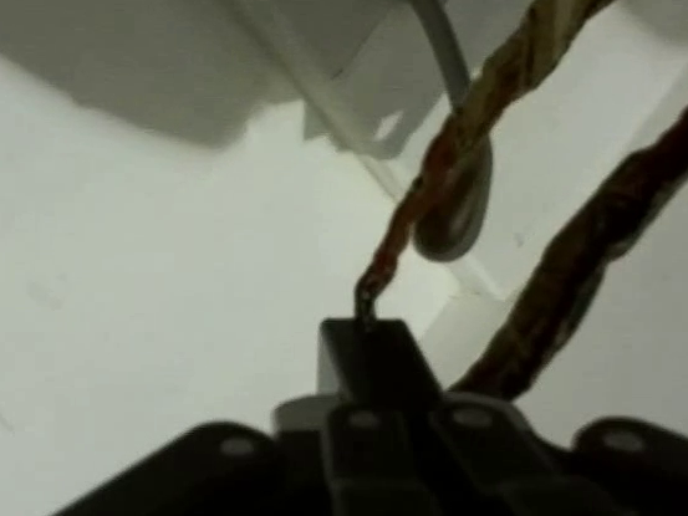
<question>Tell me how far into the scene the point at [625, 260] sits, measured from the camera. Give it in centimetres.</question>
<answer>29.7</answer>
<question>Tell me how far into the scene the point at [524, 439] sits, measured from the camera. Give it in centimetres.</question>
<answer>12.6</answer>
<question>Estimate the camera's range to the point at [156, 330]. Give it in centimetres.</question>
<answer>23.9</answer>
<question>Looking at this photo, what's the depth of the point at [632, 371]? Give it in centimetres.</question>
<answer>28.3</answer>
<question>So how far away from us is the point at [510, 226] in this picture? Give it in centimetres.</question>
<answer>29.5</answer>
